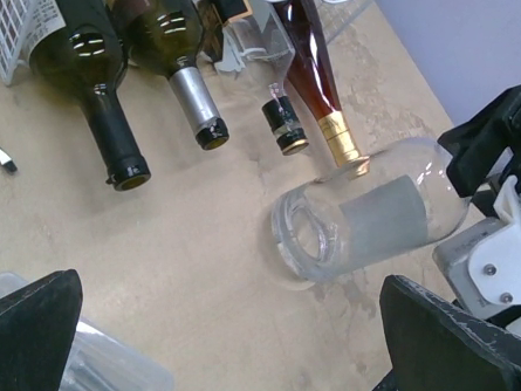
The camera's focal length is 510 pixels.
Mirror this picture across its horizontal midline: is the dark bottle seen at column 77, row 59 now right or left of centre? left
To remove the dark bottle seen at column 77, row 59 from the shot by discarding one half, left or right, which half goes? left
